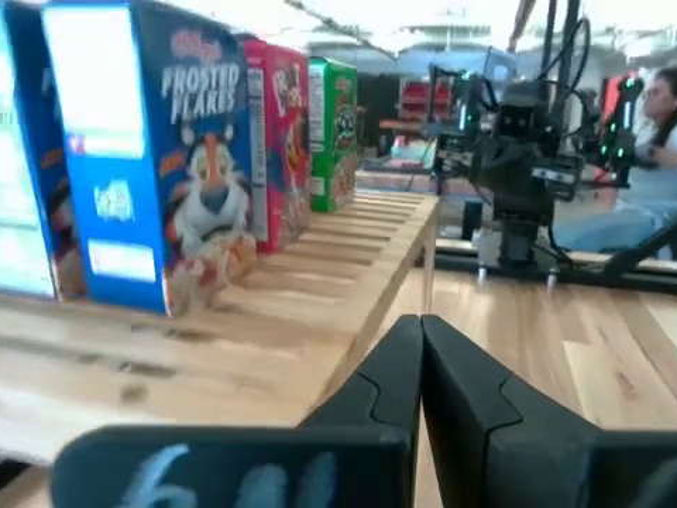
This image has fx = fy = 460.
For pixel [340, 205] and pixel [186, 136], whose distance to the camera is larger? pixel [340, 205]
Tell me whether pixel [442, 390] is closer to the camera than pixel [13, 453]. yes
What's the depth of pixel [557, 364] in this frame? Don't use digits. forty-seven centimetres
What is the depth value of pixel [540, 154]? Don't use digits. fifty-five centimetres
Give the depth of pixel [157, 117] relative to the camera. Don't use digits. eighteen centimetres
Between pixel [157, 117] and pixel [340, 205], how far is it? Don't use digits. twenty-five centimetres
